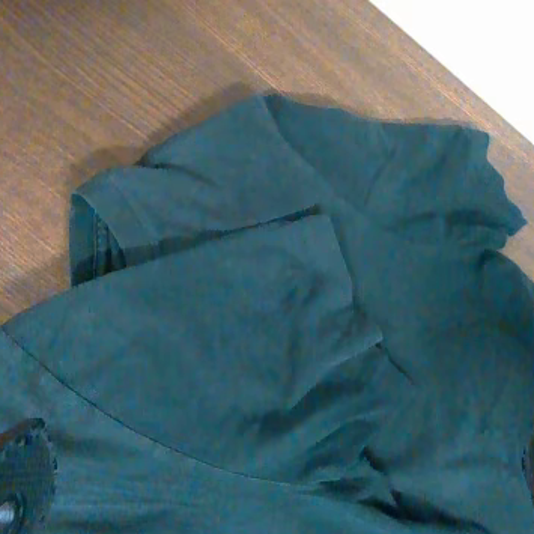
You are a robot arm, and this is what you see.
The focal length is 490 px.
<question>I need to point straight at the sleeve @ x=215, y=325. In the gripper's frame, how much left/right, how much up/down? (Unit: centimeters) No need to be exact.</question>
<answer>5 cm to the left, 11 cm down</answer>
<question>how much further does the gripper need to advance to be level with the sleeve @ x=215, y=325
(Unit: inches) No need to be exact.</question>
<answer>8 in</answer>
